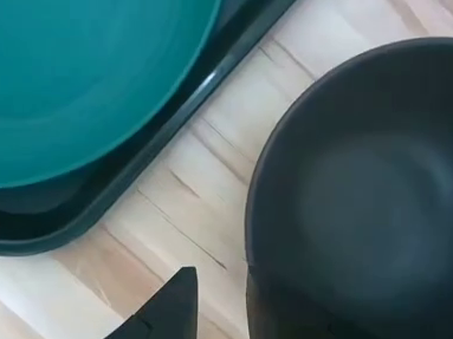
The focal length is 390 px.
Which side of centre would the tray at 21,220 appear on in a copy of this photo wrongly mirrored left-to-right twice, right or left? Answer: Left.
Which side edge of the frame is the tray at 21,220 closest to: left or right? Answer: Left.
